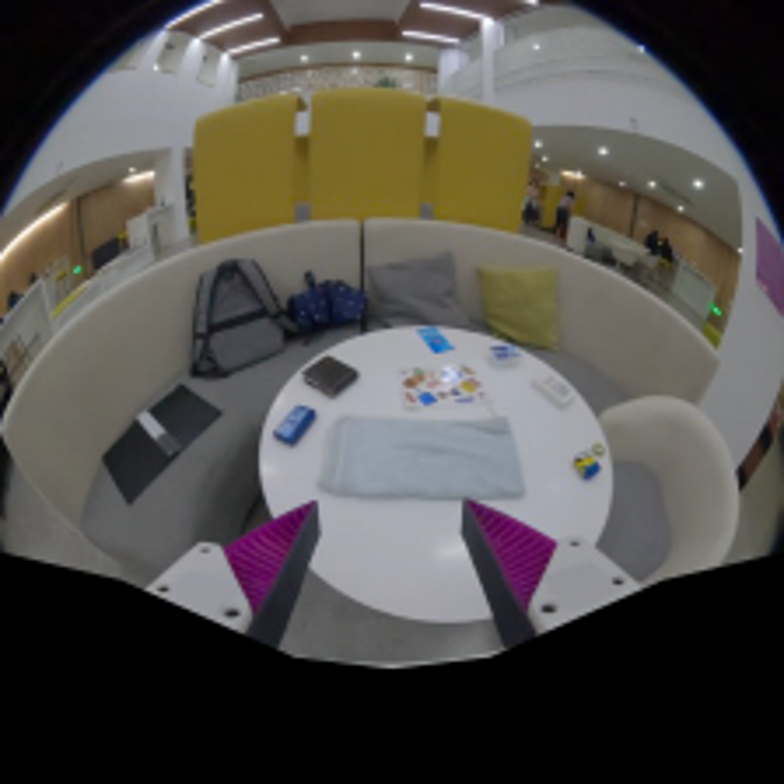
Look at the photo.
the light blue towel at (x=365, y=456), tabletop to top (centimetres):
2.0
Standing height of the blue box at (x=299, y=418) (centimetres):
2.5
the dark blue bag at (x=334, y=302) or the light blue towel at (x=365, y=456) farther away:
dark blue bag
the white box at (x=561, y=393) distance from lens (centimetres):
72.1
